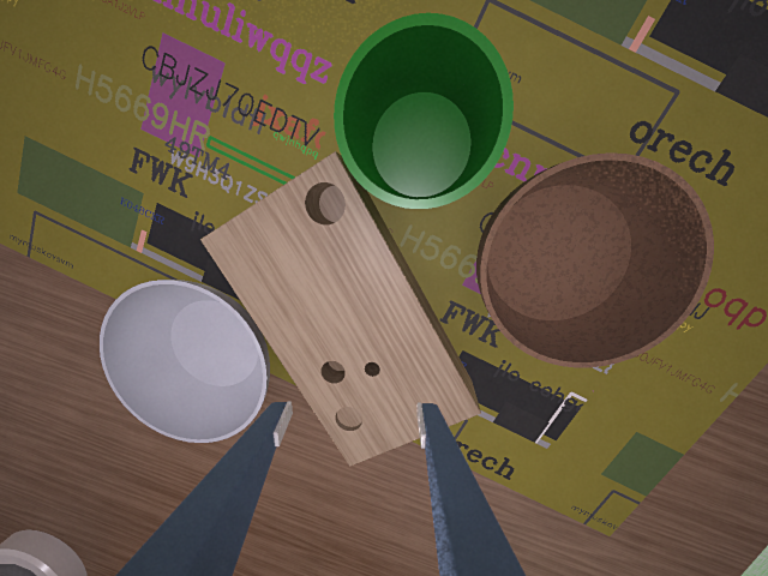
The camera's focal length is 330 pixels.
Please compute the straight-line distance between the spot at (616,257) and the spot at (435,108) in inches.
5.4

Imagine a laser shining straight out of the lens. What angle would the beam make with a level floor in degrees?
75

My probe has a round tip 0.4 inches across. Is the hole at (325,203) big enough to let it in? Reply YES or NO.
YES

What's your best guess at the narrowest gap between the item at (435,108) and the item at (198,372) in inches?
4.2

